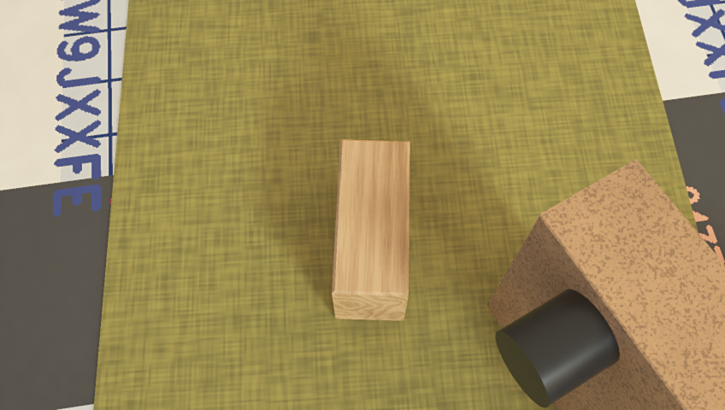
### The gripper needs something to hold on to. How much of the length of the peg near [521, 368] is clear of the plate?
Around 24 mm

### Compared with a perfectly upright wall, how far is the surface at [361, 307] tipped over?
Around 0 deg

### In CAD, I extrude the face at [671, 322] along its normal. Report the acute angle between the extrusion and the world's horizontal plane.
Around 90 deg

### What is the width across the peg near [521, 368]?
Around 25 mm

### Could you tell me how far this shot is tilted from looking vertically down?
Around 24 deg

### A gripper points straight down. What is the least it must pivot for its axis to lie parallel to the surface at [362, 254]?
Around 90 deg

